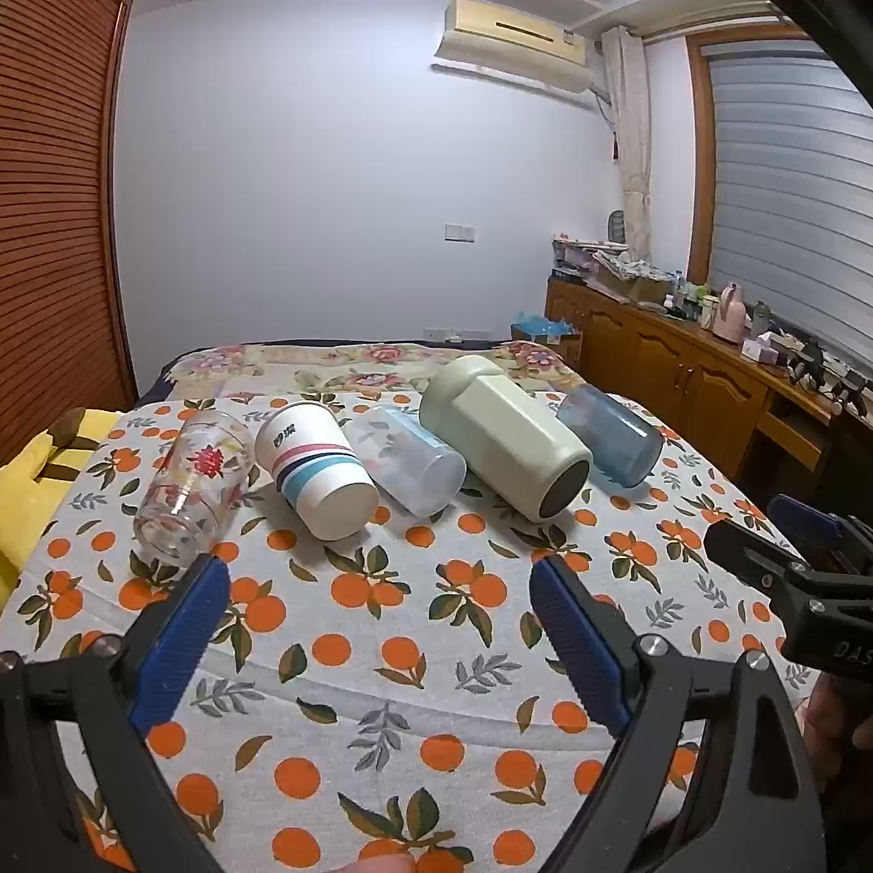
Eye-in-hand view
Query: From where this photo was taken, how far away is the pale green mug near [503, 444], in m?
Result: 0.286 m
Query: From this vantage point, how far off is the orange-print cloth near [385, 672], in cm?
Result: 19.2 cm
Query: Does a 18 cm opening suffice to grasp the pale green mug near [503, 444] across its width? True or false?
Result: true
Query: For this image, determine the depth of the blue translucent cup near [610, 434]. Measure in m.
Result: 0.336 m
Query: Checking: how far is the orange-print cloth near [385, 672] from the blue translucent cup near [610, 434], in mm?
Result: 283 mm
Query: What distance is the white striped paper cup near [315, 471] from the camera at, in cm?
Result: 25.7 cm
